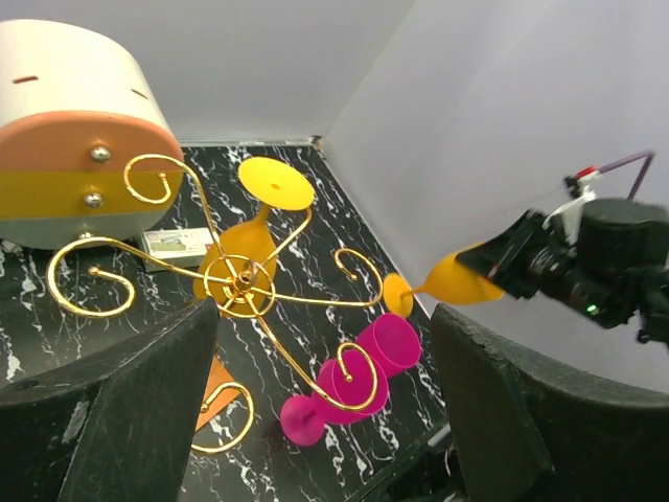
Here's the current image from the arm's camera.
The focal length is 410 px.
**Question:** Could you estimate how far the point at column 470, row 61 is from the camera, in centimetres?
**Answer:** 77.7cm.

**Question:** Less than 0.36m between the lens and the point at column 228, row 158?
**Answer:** No.

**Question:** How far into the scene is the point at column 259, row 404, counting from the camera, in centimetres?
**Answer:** 59.7cm.

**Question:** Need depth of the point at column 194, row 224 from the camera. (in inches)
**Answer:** 28.7in.

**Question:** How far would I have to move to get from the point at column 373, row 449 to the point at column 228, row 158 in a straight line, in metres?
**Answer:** 0.632m.

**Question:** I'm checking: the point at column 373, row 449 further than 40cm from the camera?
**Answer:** Yes.

